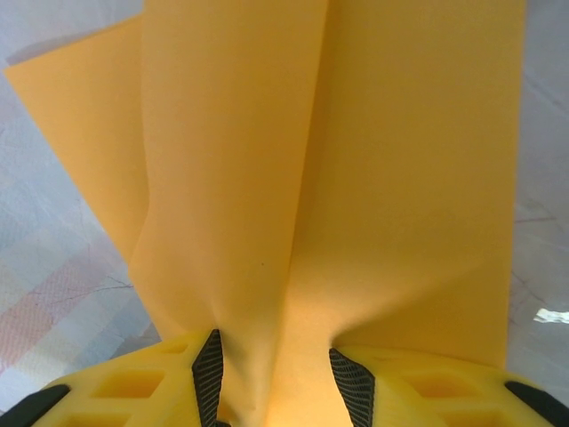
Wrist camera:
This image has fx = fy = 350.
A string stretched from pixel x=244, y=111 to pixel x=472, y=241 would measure 4.6 cm.
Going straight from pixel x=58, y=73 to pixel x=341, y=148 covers 5.4 cm.
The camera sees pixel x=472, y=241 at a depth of 6.2 cm.
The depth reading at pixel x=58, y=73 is 6.5 cm.
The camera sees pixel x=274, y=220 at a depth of 7.0 cm.
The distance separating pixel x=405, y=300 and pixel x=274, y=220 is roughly 3.1 cm.
